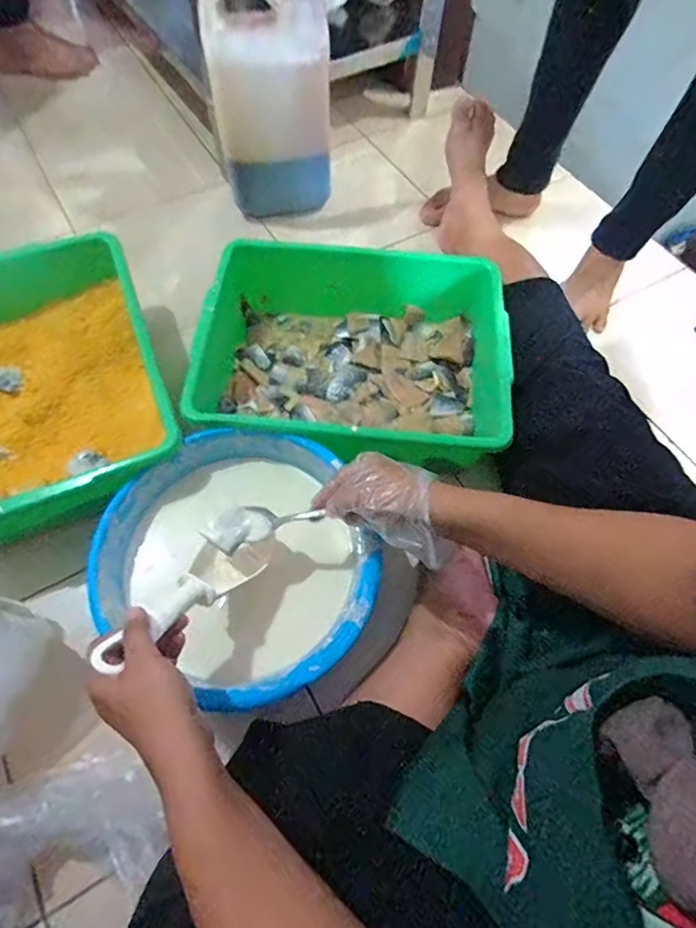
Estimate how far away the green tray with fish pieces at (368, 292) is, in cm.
67.8
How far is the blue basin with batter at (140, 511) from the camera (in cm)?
57.3
